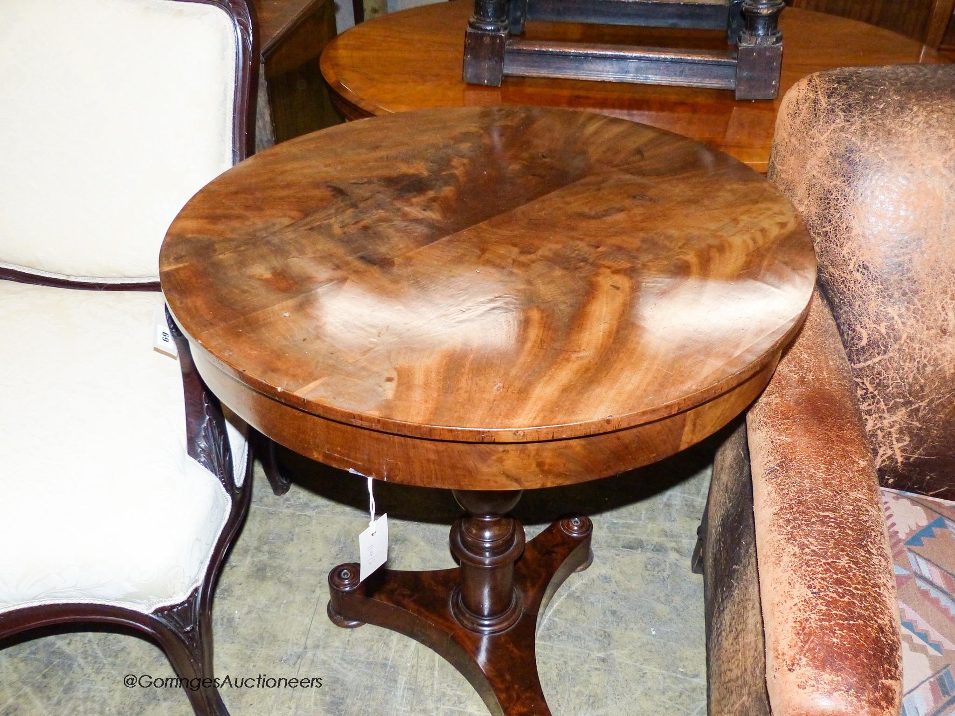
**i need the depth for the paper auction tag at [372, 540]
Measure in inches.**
The depth is 50.7 inches.

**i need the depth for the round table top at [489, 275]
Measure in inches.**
The depth is 48.3 inches.

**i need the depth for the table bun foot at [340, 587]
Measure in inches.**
The depth is 64.1 inches.

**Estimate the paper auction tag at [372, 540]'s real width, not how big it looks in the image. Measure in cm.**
It's about 3.1 centimetres across.

